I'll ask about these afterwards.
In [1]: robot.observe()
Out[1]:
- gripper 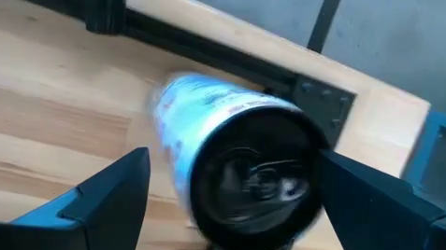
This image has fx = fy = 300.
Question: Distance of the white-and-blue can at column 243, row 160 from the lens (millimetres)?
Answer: 113

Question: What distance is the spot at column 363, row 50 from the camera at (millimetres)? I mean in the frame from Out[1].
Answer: 1271

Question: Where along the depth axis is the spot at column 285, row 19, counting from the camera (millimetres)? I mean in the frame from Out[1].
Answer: 1143

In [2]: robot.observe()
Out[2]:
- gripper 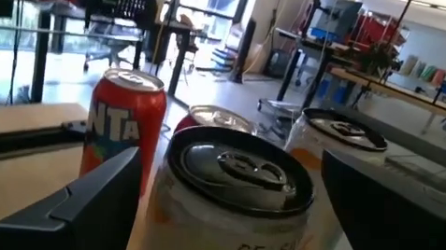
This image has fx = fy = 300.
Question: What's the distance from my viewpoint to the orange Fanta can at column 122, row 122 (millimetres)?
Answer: 246

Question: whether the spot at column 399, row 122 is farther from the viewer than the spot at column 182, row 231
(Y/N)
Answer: Y

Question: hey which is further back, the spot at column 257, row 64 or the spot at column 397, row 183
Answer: spot at column 257, row 64

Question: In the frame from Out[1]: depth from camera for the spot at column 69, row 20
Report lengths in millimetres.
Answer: 211

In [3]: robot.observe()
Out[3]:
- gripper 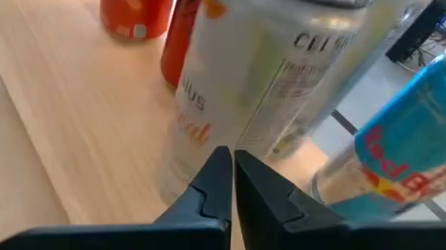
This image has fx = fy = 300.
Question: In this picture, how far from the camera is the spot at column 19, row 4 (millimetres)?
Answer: 261

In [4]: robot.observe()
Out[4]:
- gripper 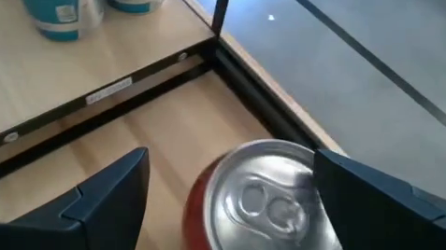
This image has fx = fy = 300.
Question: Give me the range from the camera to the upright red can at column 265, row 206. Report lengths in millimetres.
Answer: 116

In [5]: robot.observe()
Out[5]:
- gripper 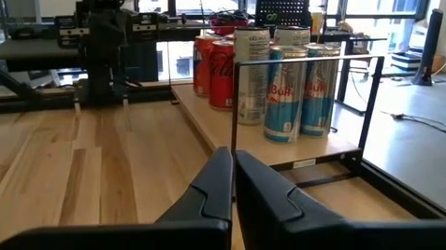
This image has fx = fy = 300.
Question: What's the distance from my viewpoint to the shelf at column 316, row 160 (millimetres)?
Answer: 419

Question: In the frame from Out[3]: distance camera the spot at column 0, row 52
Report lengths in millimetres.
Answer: 225

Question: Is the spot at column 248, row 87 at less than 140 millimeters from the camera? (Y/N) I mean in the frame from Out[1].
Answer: N

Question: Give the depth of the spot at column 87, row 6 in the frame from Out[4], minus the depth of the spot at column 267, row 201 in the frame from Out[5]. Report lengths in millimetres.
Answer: 134

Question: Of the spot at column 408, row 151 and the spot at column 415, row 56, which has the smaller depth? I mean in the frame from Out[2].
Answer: spot at column 408, row 151

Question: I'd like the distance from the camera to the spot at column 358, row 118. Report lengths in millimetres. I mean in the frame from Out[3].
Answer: 1877

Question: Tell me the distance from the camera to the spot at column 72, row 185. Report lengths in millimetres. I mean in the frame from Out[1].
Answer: 241

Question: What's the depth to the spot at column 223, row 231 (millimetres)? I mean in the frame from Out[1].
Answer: 110

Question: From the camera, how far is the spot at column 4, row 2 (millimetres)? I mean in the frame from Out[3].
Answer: 258

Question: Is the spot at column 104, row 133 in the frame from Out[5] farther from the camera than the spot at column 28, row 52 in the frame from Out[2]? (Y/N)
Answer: N

